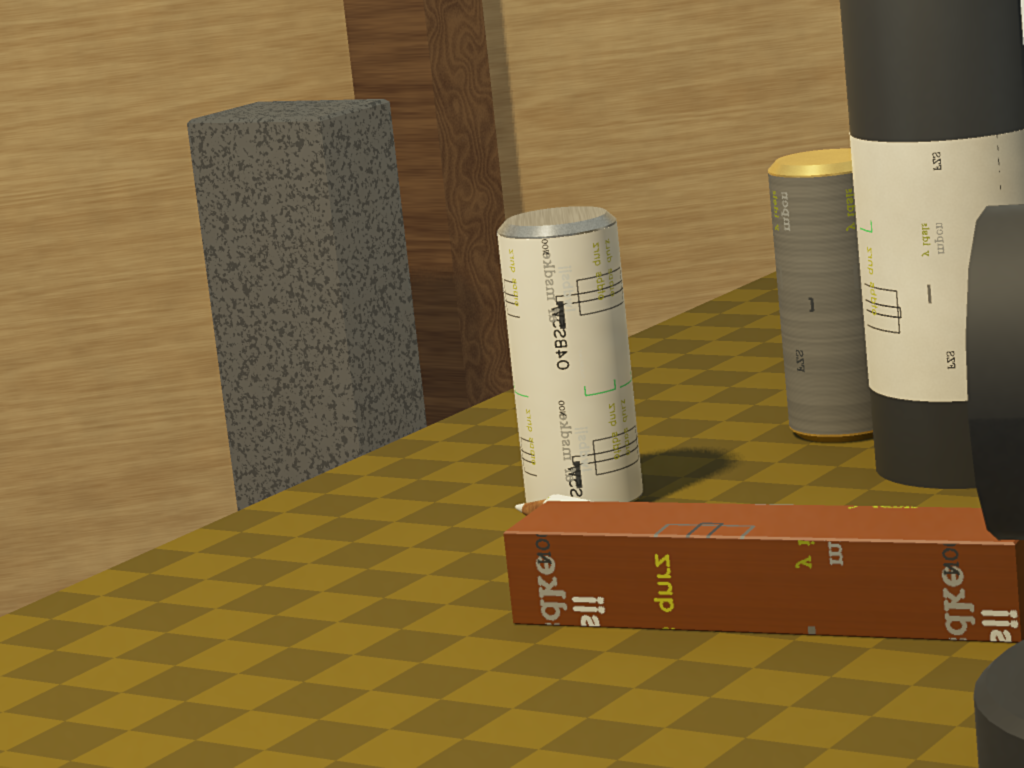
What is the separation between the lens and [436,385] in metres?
3.560

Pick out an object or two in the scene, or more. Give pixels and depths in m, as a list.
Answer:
- box (767, 570): 1.055 m

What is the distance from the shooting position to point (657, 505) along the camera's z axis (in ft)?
3.642

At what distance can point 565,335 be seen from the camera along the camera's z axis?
1.220 meters

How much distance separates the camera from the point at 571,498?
121.2cm

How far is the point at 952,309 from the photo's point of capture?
120.9 centimetres

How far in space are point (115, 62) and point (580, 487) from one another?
254.4 centimetres

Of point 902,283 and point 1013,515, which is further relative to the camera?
point 902,283

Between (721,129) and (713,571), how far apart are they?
2763 millimetres

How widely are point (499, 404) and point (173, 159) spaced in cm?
229.8

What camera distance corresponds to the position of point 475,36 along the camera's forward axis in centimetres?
352.0

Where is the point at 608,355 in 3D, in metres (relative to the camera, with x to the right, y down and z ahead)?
(0.043, -0.013, 1.228)

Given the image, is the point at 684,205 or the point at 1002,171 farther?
the point at 684,205

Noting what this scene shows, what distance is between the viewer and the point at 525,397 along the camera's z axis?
1.237 meters

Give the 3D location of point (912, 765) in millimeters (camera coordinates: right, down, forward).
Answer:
(132, 126, 916)

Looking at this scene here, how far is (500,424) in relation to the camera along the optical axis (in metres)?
1.432

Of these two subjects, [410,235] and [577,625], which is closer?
[577,625]

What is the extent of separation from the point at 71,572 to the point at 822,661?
2.883m
